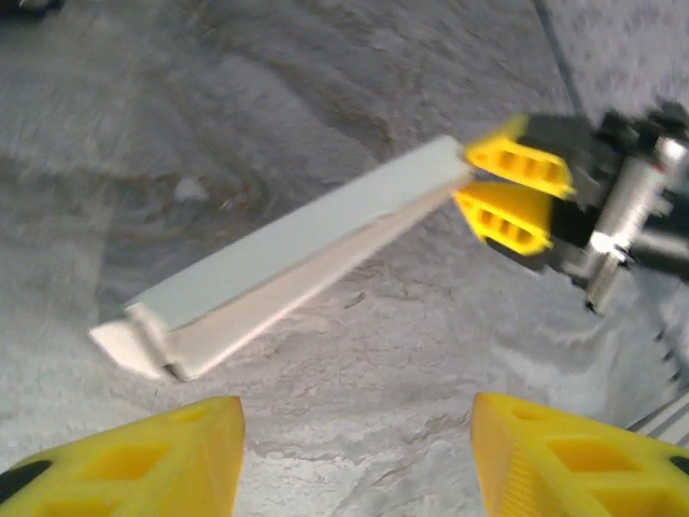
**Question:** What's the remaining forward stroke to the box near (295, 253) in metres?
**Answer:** Something like 0.080 m.

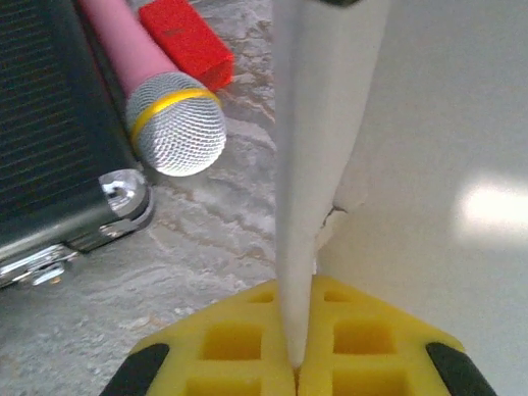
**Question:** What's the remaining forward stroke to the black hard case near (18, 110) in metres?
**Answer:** Something like 0.090 m.

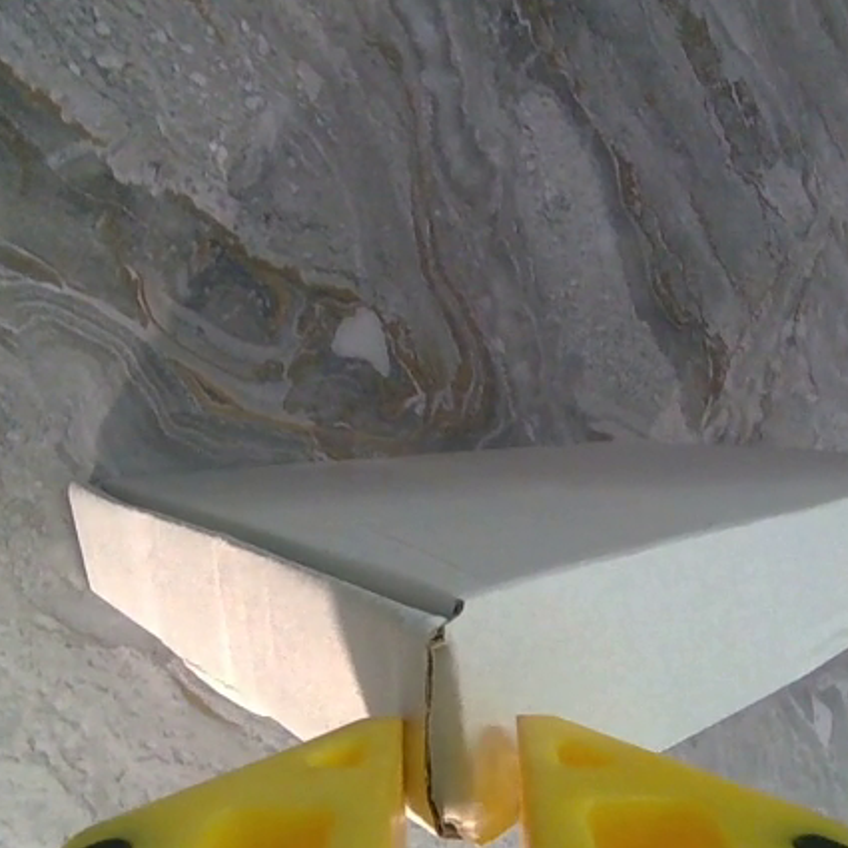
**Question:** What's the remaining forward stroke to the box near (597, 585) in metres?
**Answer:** Something like 0.024 m.

